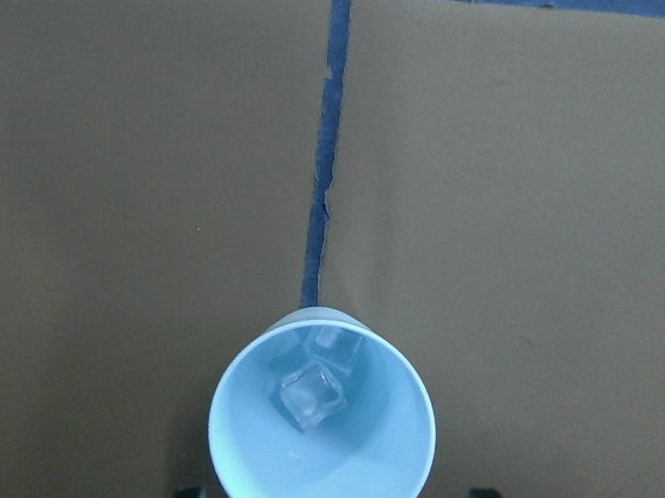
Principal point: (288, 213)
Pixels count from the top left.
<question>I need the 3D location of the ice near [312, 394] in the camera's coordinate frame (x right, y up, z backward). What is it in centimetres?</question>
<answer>(1.1, -8.6, -25.7)</answer>
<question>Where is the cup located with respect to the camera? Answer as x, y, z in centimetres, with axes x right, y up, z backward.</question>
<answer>(3.4, -9.7, -22.4)</answer>
